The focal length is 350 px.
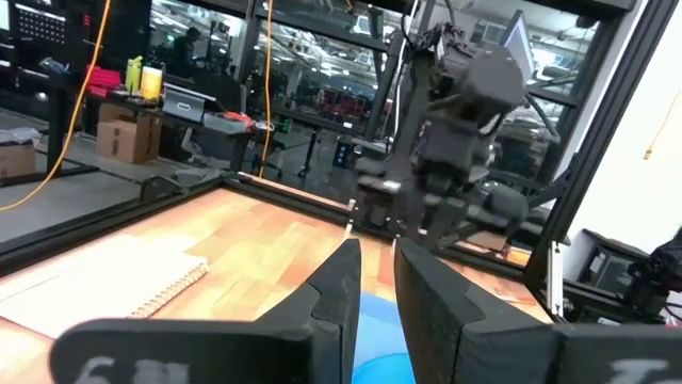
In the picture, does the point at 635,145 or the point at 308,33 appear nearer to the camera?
the point at 635,145

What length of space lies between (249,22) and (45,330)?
351.3 centimetres

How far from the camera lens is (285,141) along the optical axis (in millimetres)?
3484

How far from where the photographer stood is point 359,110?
3408 mm

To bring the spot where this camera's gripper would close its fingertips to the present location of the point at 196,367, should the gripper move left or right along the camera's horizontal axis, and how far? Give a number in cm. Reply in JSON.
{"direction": "left", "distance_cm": 2.6}

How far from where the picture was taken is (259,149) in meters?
3.079

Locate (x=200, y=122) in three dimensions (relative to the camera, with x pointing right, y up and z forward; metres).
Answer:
(-0.804, 0.412, 1.931)

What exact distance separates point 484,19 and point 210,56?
2718 millimetres

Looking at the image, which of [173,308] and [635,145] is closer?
[173,308]

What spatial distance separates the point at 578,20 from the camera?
122.02 inches

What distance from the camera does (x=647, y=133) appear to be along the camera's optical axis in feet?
8.038

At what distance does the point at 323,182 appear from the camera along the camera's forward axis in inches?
138.71

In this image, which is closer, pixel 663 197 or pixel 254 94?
pixel 663 197

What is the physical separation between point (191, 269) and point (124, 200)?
2.409 metres

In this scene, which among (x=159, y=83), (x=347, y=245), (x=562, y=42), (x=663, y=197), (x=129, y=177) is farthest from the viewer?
(x=562, y=42)

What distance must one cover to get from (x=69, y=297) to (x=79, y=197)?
2.431 metres

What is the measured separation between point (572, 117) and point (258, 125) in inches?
114.34

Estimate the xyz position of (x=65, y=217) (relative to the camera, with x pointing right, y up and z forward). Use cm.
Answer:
(-161.7, -12.4, 198.1)

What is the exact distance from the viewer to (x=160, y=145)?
3453mm

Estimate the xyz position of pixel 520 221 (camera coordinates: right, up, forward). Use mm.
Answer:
(183, -27, 356)

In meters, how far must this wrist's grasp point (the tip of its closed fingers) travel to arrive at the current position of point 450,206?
0.263

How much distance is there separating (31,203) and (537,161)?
4.037 meters

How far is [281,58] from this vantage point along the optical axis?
11.055ft

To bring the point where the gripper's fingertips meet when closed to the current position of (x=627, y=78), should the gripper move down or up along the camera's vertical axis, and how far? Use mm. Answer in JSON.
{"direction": "up", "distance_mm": 237}

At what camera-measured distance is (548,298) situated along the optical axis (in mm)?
674

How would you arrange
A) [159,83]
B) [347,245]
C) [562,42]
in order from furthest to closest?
1. [562,42]
2. [159,83]
3. [347,245]

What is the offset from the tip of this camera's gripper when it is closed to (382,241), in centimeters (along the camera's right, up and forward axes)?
(7.4, -8.2, 65.2)
